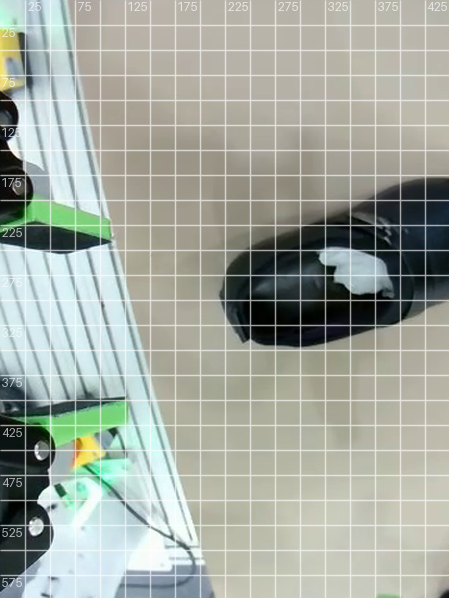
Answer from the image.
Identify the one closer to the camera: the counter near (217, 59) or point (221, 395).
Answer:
the counter near (217, 59)
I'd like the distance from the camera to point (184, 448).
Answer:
about 45.6 centimetres
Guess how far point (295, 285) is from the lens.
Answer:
about 31.7 centimetres
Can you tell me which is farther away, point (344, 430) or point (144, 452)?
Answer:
point (144, 452)
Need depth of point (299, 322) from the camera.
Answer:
about 32.0 centimetres
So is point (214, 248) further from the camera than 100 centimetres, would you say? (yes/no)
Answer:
no
